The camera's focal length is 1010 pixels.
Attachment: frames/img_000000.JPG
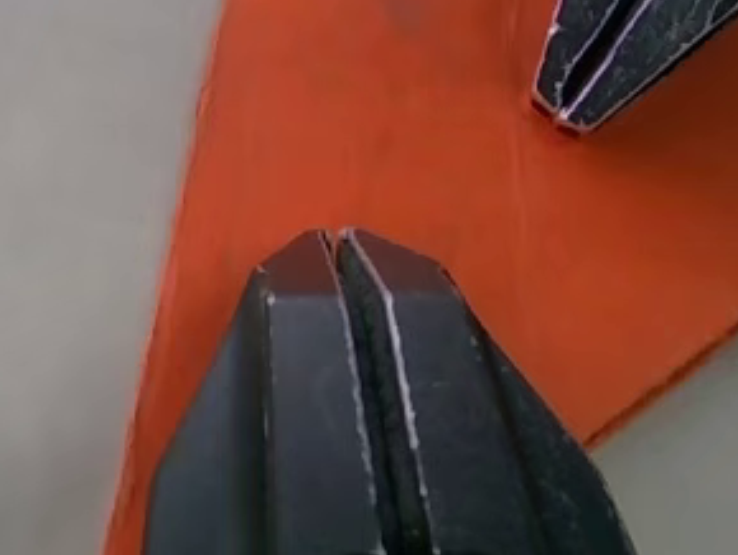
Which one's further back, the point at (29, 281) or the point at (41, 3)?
The point at (41, 3).
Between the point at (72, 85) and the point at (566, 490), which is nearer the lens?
The point at (566, 490).
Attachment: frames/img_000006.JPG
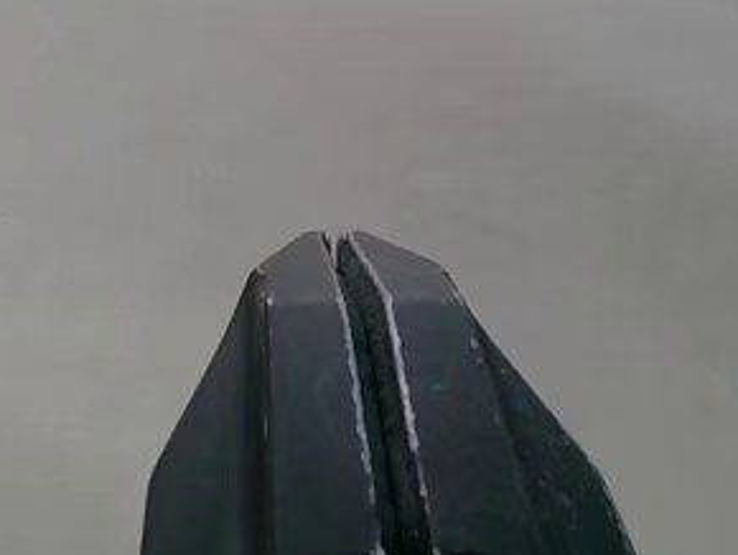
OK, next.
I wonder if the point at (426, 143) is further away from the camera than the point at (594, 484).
Yes.
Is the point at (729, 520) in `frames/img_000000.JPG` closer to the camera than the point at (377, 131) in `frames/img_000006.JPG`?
Yes.
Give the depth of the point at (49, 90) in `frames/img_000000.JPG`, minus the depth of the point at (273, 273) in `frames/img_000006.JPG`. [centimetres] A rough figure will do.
3 cm.
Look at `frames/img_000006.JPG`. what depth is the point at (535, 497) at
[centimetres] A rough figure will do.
~7 cm.
